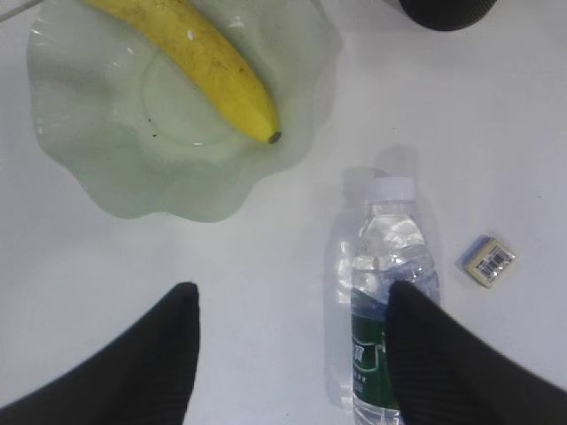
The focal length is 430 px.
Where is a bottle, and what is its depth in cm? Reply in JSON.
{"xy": [391, 251], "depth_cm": 29.1}
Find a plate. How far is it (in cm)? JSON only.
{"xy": [120, 117], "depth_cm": 35.7}
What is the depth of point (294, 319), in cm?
34.1
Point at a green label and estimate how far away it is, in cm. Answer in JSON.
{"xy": [370, 378], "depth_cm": 28.4}
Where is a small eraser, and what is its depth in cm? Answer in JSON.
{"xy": [491, 257], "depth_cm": 31.9}
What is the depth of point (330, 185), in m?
0.34
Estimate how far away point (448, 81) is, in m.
0.34
